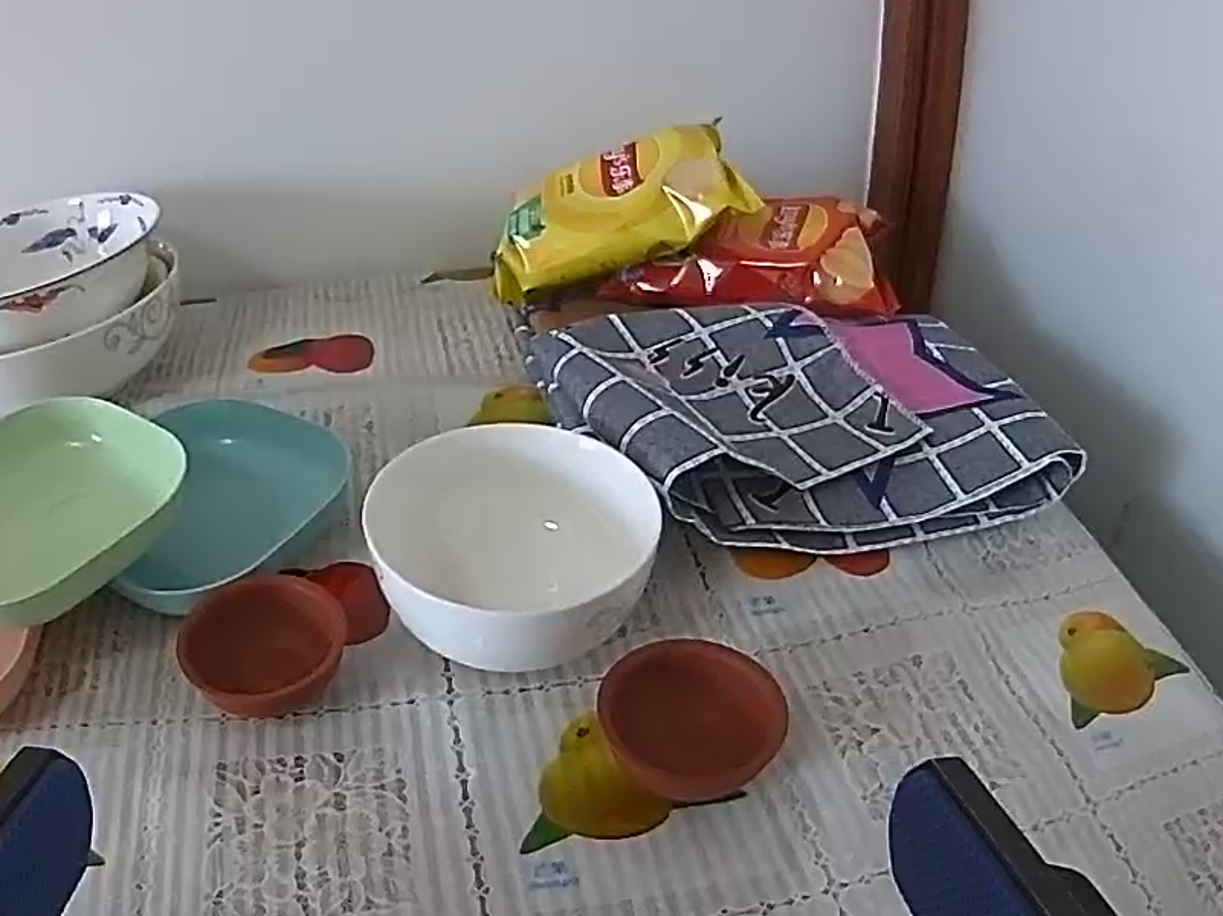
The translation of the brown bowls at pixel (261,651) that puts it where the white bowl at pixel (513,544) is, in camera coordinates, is 4.3 inches to the right, 1.7 inches up and 1.6 inches forward.
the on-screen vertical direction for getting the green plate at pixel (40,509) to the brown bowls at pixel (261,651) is down
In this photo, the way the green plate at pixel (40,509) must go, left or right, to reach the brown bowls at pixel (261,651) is right.
